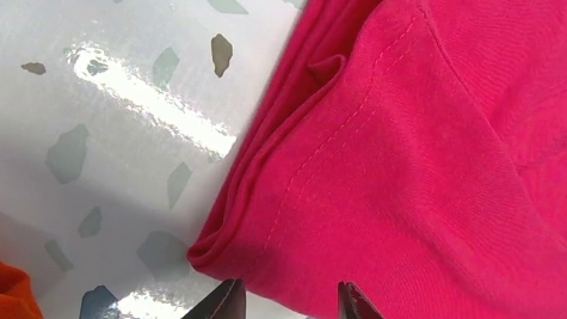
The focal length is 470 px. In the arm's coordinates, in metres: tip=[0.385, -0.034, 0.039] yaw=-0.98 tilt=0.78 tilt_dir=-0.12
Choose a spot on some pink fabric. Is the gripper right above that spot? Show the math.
Pink fabric: at (466, 148)
Going straight down, the gripper lands at: (259, 267)
Error right in the picture ~ 0.092 m
Error up in the picture ~ 0.037 m
Picture right, in the arm's axes = (cos(yaw), sin(yaw)) = (cos(-0.98), sin(-0.98)) = (0.557, -0.830)
Picture up, in the arm's axes = (-sin(yaw), cos(yaw)) = (0.830, 0.557)
Move = error right * picture right + error up * picture up = 0.092 * (0.557, -0.830) + 0.037 * (0.830, 0.557) = (0.082, -0.056) m
Goal = tip + move = (0.385, -0.034) + (0.082, -0.056) = (0.467, -0.090) m
Length of the move = sqrt(0.082**2 + (-0.056)**2) = 0.099 m
Lined up (within 0.02 m)? 0.099 >= 0.02, so no
